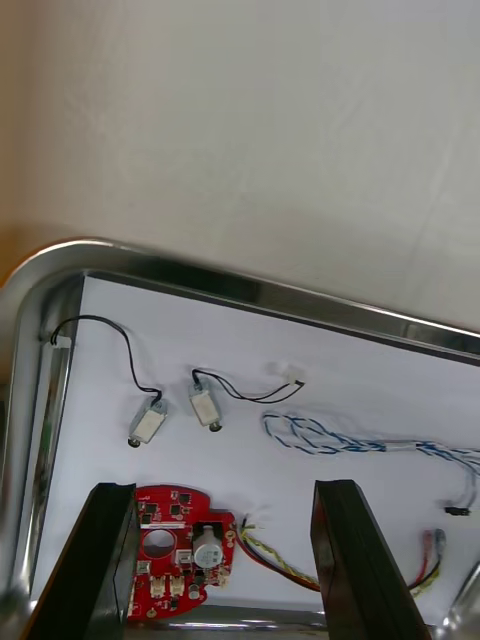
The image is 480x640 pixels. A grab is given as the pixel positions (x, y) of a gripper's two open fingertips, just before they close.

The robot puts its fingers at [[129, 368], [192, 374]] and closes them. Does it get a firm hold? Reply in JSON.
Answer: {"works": false, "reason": "misses"}

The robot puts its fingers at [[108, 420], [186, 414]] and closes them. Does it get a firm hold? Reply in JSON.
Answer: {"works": true}

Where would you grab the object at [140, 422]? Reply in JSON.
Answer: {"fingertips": [[110, 410], [186, 419]]}

